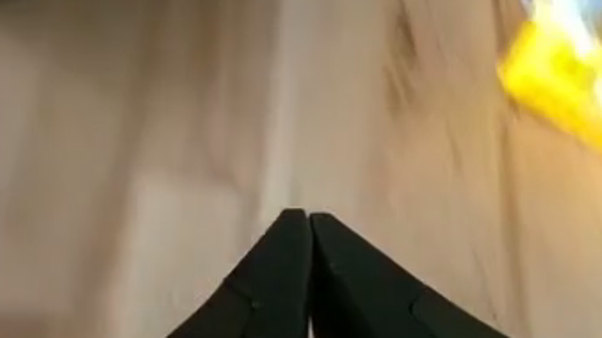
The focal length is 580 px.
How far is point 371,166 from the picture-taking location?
0.22m

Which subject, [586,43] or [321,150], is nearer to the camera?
[586,43]

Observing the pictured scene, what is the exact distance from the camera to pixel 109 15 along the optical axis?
21.8 centimetres

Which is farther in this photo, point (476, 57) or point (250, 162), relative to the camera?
point (476, 57)

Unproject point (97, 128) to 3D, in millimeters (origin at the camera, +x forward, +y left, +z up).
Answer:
(202, 74, 14)

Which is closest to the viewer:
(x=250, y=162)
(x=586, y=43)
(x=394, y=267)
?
(x=394, y=267)

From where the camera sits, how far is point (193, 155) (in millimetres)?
205

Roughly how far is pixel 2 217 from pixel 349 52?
5.58 inches

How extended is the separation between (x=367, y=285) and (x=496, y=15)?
8.02 inches

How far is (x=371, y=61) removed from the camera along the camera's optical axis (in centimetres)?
23.1

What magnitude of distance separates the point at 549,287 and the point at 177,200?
13.4cm

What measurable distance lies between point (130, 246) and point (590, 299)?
16.1 cm

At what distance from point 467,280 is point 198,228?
0.10 m

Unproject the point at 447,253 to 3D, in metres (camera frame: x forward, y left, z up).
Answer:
(0.209, -0.051, -0.030)

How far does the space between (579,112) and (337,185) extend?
0.09 metres

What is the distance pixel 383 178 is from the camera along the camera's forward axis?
215mm

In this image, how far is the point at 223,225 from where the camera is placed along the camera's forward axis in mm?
199

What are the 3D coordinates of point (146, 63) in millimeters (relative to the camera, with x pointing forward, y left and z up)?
(214, 59, 40)

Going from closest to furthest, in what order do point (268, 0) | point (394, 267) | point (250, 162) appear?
point (394, 267) < point (250, 162) < point (268, 0)

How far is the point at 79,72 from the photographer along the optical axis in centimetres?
20.8

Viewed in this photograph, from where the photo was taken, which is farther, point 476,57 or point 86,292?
point 476,57

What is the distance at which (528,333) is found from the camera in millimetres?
205

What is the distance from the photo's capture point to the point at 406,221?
211mm
